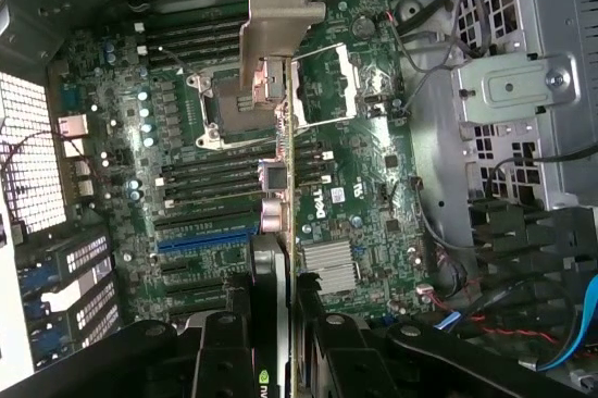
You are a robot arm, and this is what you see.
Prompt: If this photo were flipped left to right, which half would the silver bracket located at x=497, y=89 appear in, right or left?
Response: left

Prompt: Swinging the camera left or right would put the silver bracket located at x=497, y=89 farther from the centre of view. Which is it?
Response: left

